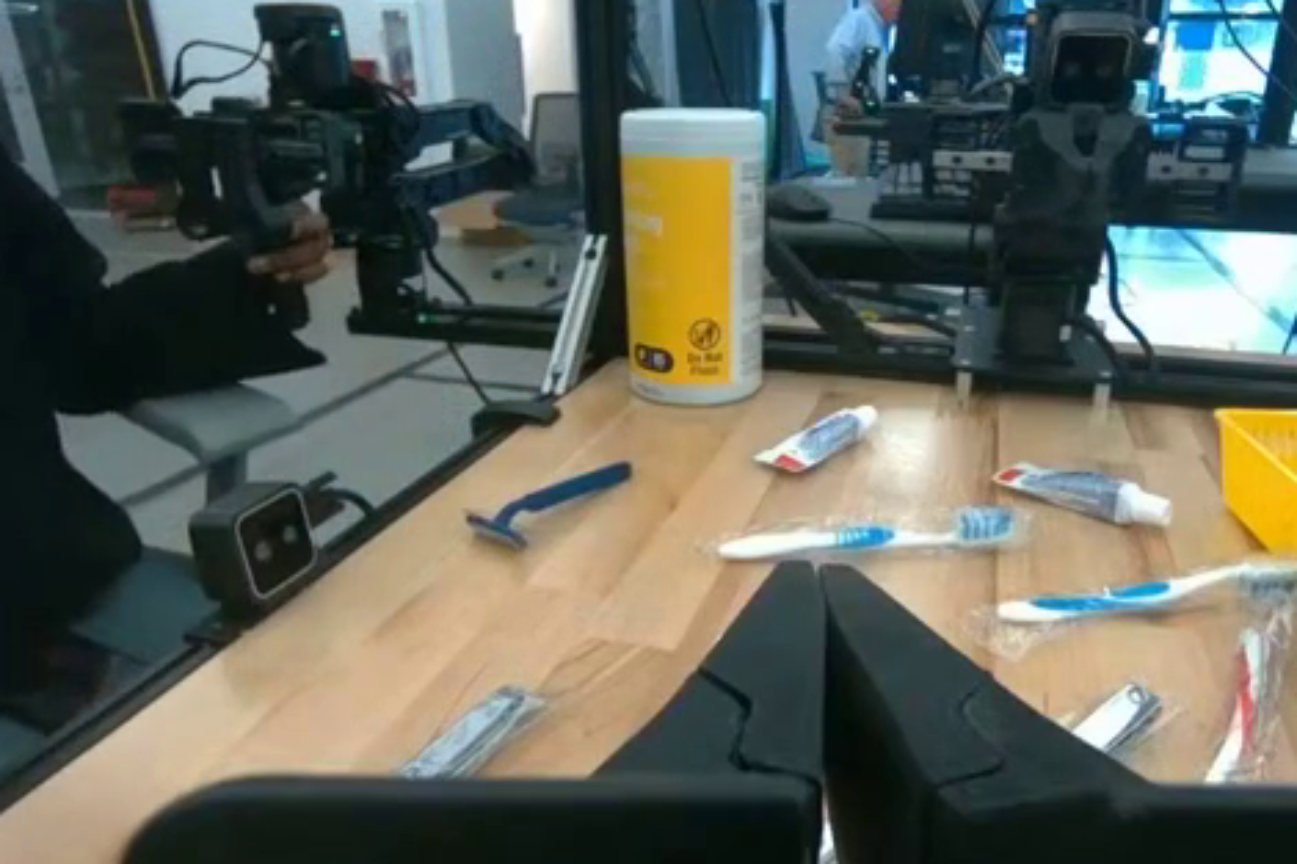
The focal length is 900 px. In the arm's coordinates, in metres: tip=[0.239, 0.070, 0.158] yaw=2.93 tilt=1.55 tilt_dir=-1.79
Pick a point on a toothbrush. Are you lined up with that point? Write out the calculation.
Toothbrush: pixel (986, 525)
Spot straight below the gripper: below the picture
Gap right in the picture ≈ 0.123 m
Gap up in the picture ≈ 0.337 m
Picture right, in the arm's axes = (cos(yaw), sin(yaw)) = (cos(2.93), sin(2.93)) = (-0.978, 0.210)
Picture up, in the arm's axes = (-sin(yaw), cos(yaw)) = (-0.210, -0.978)
Move = gap right · picture right + gap up · picture up = 0.123 · (-0.978, 0.210) + 0.337 · (-0.210, -0.978) = (-0.191, -0.304) m
New position = tip + move = (0.239, 0.070) + (-0.191, -0.304) = (0.048, -0.234) m
Length of the move = √((-0.191)² + (-0.304)²) = 0.359 m
Lined up (within 0.02 m)? 0.359 ≥ 0.02, so no
